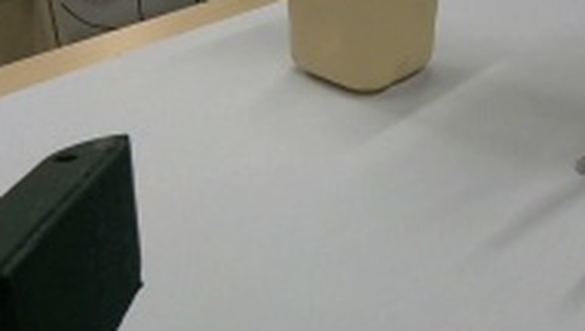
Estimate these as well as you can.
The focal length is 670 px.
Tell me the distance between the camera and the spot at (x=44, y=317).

7.3 cm

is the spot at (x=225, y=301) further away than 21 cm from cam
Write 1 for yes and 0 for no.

1

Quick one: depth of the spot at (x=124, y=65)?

49.1 cm

